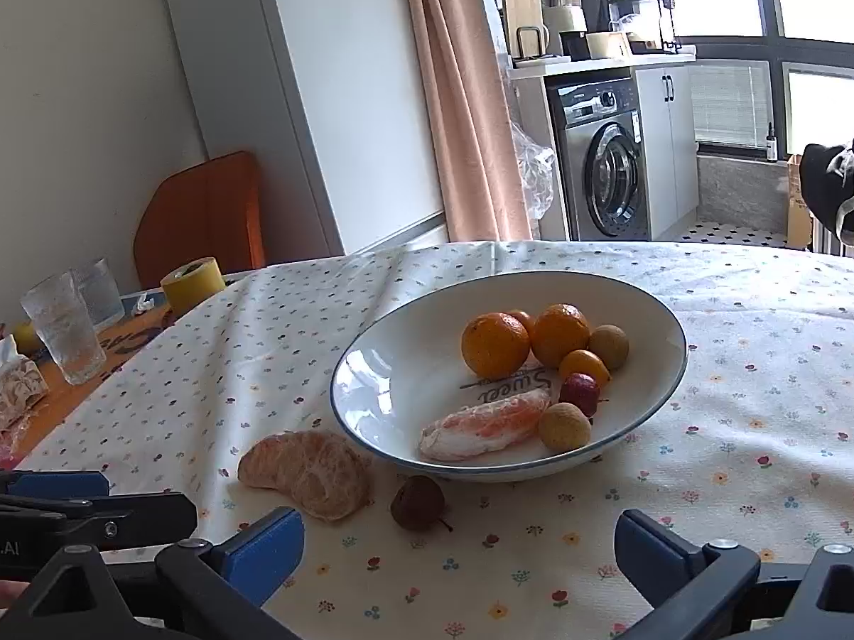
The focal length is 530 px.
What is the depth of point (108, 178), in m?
1.104
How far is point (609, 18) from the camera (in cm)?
221.0
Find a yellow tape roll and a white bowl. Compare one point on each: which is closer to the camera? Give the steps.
Yellow tape roll: at (192, 283), depth ≈ 59.2 cm
White bowl: at (401, 376), depth ≈ 34.6 cm
Comparison: 34.6 < 59.2
Answer: white bowl
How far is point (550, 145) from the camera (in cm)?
153.8
